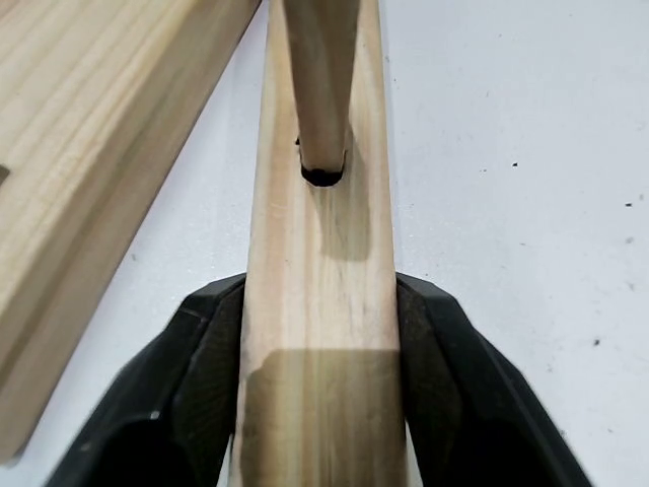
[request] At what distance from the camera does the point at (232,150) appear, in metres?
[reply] 0.122
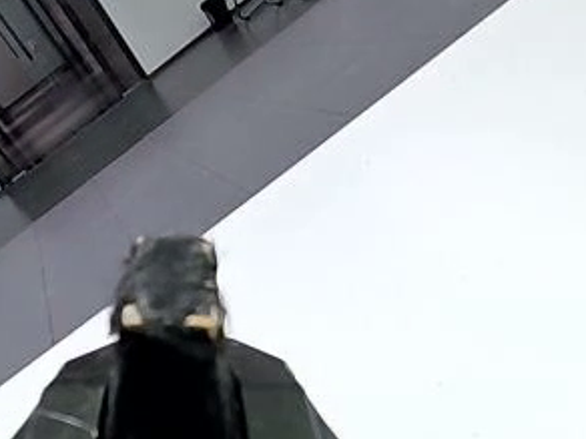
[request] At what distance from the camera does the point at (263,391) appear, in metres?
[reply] 0.069
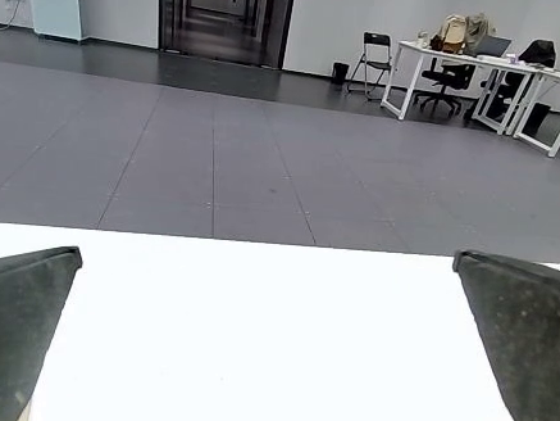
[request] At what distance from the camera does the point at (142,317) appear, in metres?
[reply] 0.287
